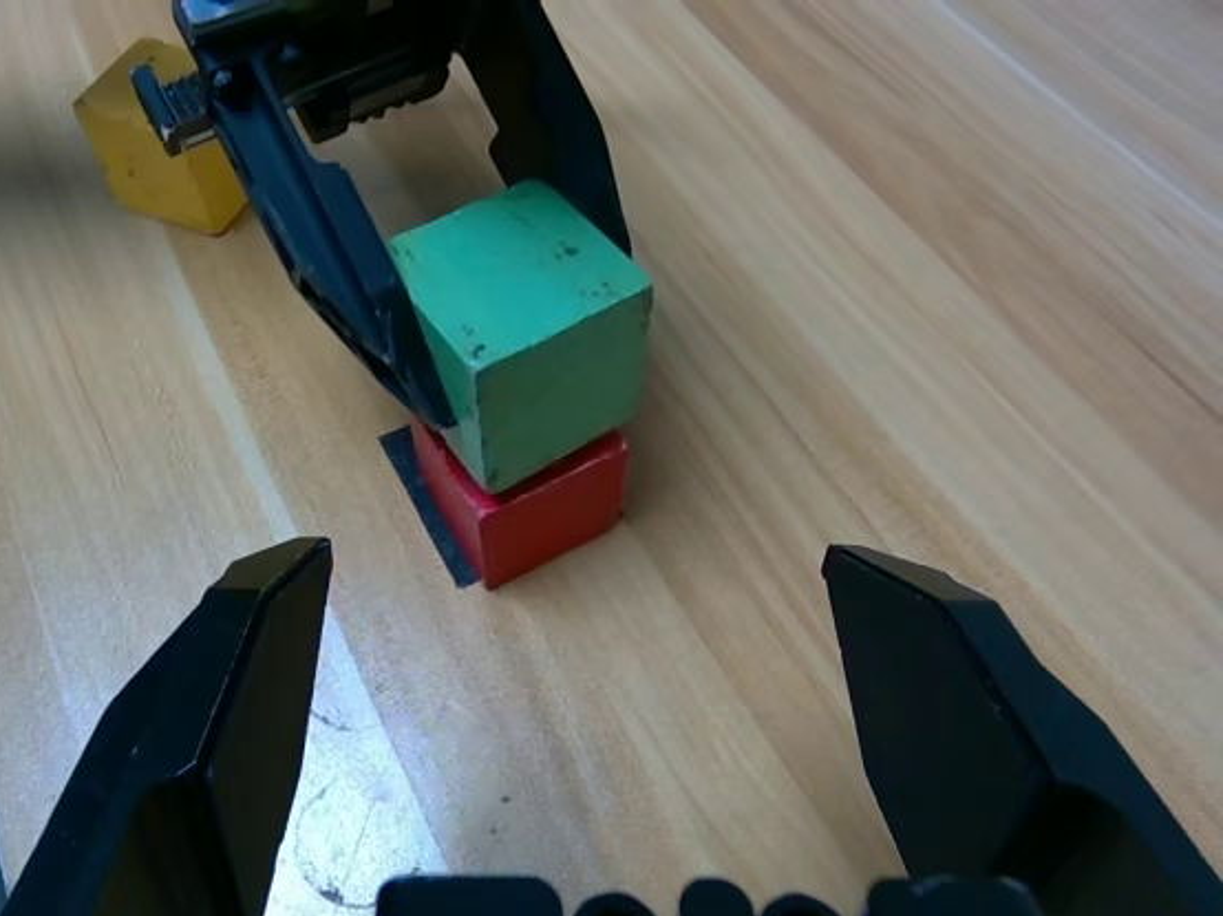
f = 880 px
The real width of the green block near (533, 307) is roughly 4 centimetres.
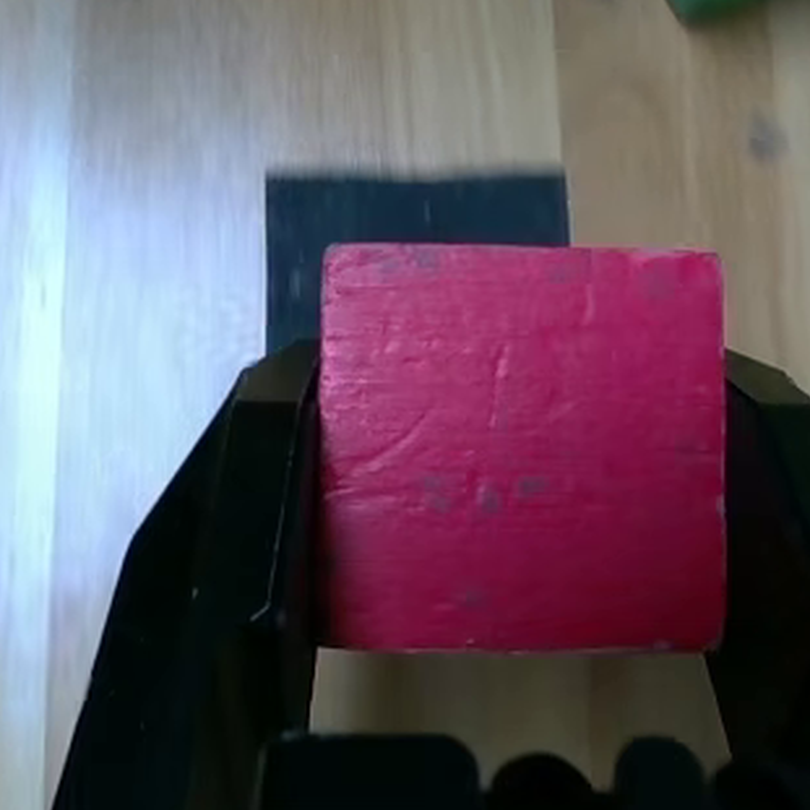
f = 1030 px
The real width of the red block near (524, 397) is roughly 4 centimetres.
